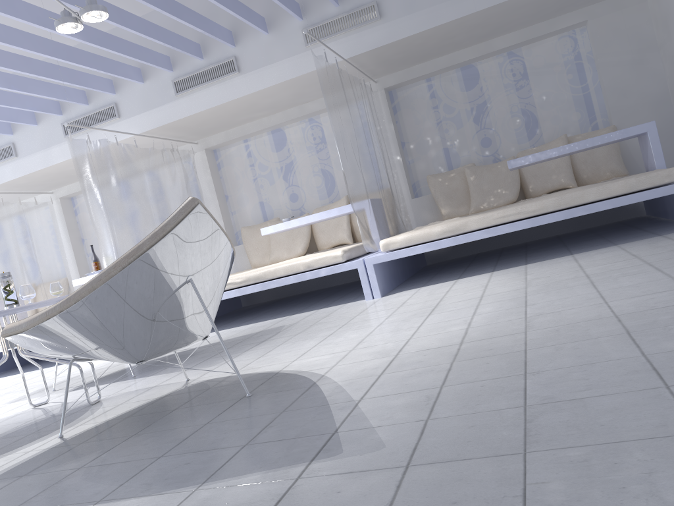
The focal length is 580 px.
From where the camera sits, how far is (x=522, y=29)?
5.59m

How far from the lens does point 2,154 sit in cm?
639

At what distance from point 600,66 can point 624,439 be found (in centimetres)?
520

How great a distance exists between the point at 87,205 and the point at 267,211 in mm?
2267

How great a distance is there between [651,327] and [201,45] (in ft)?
16.2

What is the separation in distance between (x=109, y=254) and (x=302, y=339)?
2597 millimetres

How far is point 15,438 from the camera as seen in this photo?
244cm

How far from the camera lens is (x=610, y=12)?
5.34 metres

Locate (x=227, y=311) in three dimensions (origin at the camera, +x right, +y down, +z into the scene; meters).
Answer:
(-1.21, 0.65, 6.44)

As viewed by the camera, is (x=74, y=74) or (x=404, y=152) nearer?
(x=74, y=74)

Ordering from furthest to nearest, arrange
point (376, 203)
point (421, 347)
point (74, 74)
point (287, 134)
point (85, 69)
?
point (287, 134) > point (85, 69) > point (74, 74) > point (376, 203) > point (421, 347)

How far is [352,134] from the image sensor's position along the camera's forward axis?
15.5ft

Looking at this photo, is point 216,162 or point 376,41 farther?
point 216,162

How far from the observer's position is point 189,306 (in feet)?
7.38

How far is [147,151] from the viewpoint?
588 centimetres

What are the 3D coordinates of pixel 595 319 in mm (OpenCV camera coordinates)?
(870, 223, 1965)

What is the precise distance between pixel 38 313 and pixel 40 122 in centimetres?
498

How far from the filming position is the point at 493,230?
153 inches

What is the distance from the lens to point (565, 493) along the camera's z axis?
0.91 metres

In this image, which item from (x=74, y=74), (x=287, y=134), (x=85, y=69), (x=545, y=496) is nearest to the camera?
(x=545, y=496)

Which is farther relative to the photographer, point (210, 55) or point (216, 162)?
point (216, 162)

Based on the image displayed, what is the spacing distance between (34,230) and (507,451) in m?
7.21

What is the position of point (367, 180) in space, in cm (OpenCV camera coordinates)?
(26, -60, 487)
